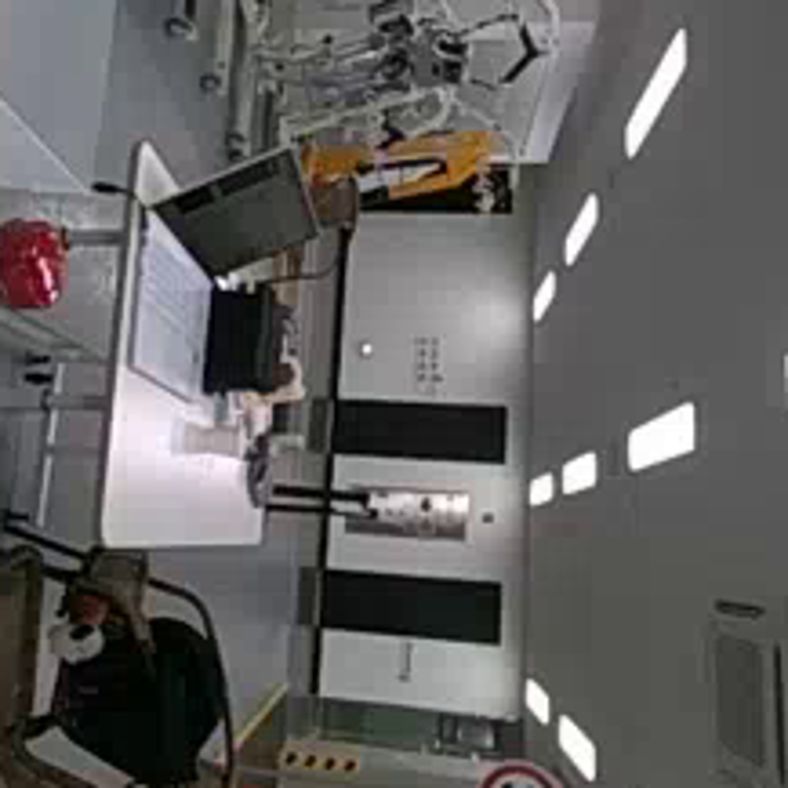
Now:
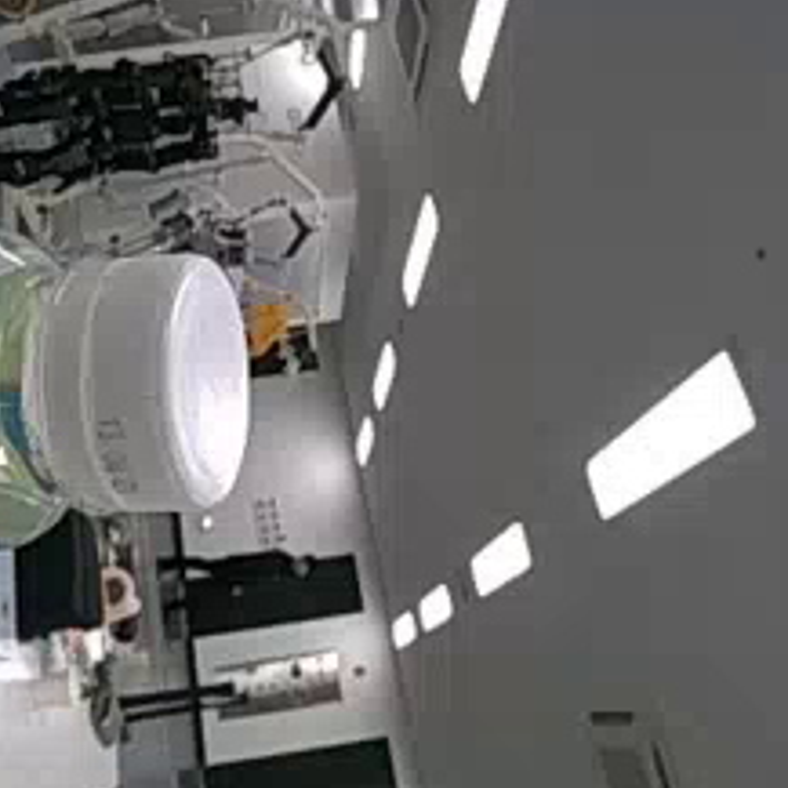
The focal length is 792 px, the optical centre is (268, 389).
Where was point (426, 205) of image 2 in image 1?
[677, 41]
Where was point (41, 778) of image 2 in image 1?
[204, 511]
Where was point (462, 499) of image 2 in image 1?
[637, 370]
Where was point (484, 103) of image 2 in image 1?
out of view
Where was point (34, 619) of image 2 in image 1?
[218, 373]
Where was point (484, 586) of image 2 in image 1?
[637, 461]
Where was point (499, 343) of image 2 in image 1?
[722, 209]
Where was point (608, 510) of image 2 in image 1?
out of view
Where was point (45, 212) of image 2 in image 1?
[262, 2]
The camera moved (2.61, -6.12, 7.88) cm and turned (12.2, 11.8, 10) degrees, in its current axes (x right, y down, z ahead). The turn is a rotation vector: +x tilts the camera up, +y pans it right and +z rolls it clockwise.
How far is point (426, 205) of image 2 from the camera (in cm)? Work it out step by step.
Match in image 1: (677, 41)
Lens distortion: small
Corrected for the turn = (677, 41) rotated by (-12.2, -11.8, -10) degrees = (426, 201)
Disparity in y = 201 - 205 = -4 px, too small to triangulate
Depth by eye ~ 544.7 cm
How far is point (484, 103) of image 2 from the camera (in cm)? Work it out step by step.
Match in image 1: out of view, so can't triangulate
Depth by eye ~ 430.7 cm
